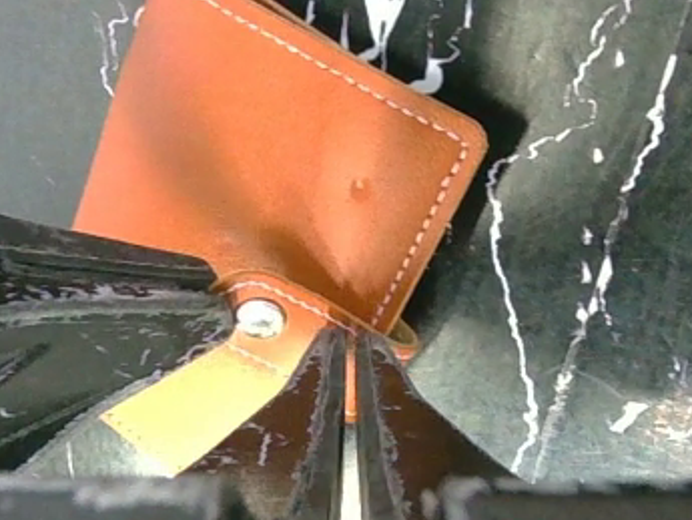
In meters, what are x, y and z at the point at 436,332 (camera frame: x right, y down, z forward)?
(0.019, 0.015, 0.166)

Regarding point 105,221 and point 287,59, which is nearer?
point 287,59

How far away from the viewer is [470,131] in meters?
0.138

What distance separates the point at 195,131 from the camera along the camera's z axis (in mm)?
157

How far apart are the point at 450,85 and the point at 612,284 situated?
0.159 ft

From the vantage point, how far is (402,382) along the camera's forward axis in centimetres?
11.6

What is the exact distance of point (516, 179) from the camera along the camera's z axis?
0.488 ft

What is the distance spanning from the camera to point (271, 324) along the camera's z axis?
0.152 m

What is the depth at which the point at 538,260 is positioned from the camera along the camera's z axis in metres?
0.152

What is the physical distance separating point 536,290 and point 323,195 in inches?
1.79

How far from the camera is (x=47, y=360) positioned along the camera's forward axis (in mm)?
124

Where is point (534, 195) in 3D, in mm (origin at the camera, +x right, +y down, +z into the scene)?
(36, -12, 148)

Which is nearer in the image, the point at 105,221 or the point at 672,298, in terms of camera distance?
the point at 672,298

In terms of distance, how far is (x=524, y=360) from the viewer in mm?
159

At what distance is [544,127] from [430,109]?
0.072 ft

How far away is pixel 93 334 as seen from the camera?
12.6 cm

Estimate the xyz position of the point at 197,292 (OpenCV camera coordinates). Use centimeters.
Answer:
(-2.6, 0.6, 14.0)

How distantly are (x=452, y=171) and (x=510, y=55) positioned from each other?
0.024 metres

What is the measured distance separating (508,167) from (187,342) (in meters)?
0.068

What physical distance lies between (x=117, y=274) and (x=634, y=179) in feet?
0.301
